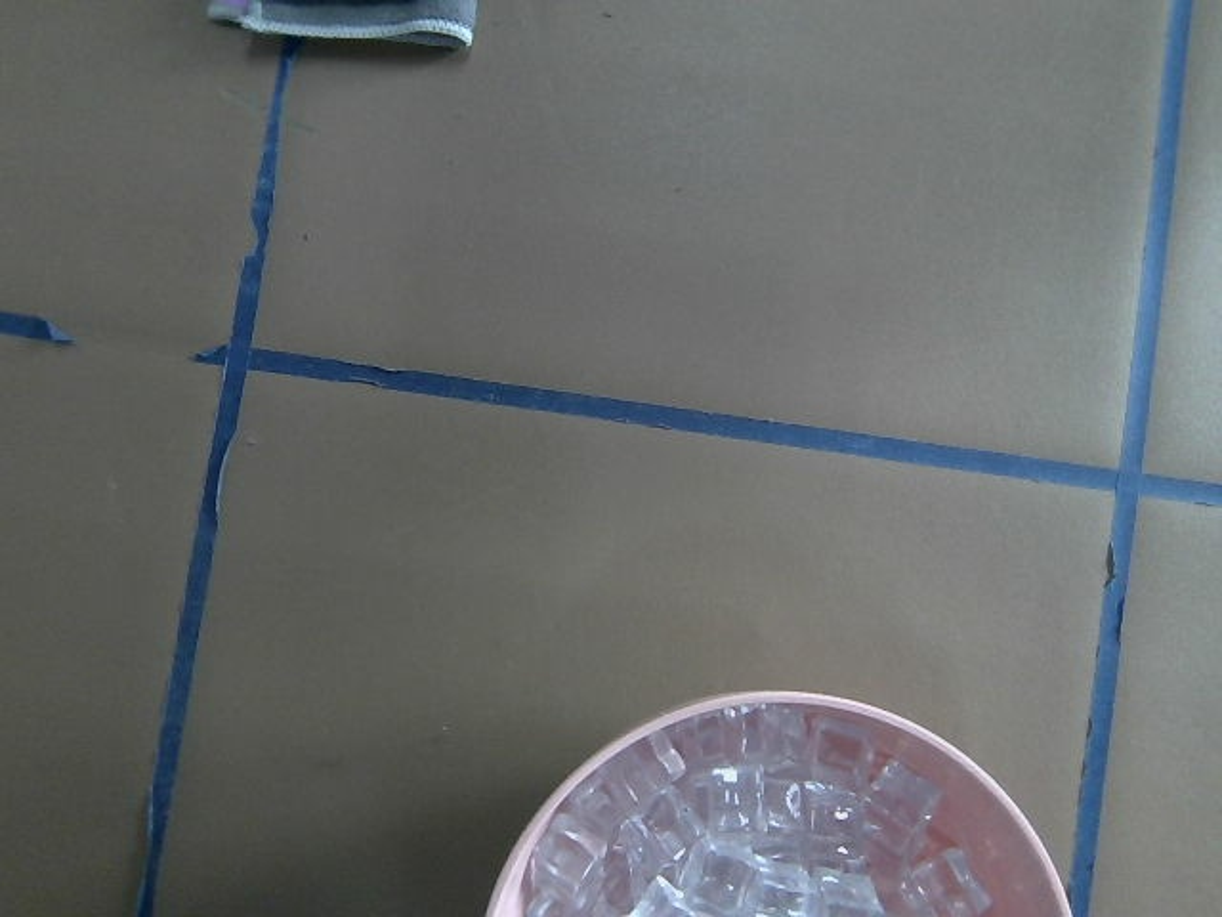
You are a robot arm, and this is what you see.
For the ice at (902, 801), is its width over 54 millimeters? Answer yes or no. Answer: no
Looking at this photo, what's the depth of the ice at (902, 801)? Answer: The ice at (902, 801) sits about 338 millimeters away.
